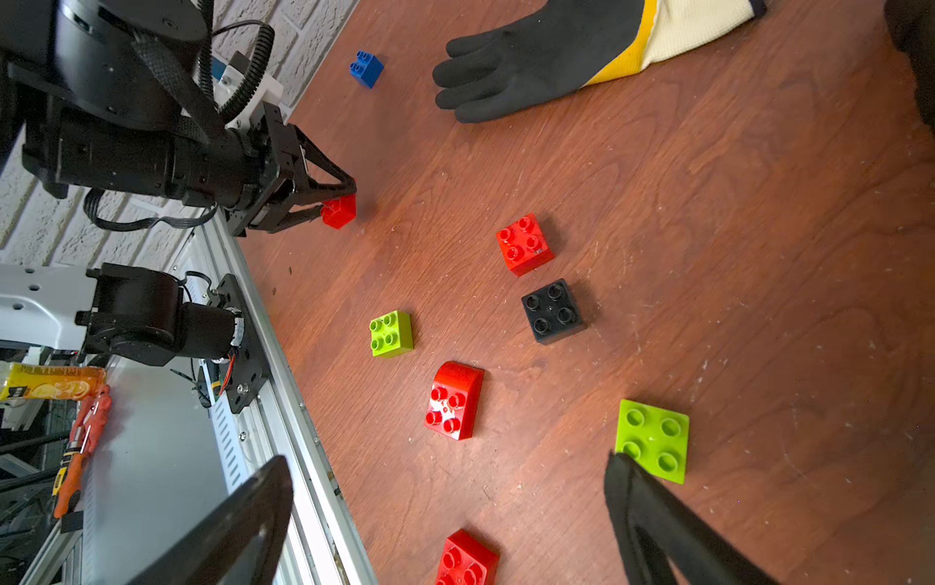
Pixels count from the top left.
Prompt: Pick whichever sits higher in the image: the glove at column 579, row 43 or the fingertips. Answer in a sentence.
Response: In the image, the glove at column 579, row 43 appears higher than the fingertips.

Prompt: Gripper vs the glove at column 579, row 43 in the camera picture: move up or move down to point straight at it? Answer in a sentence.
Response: The answer is up.

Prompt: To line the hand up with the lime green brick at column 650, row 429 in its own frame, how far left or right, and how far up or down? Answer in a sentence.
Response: Move 10.4 cm right and 5.2 cm down.

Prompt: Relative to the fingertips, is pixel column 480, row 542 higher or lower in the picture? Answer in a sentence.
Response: Pixel column 480, row 542 is lower in the picture.

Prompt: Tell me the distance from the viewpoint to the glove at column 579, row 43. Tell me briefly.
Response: Looks like 25.4 cm.

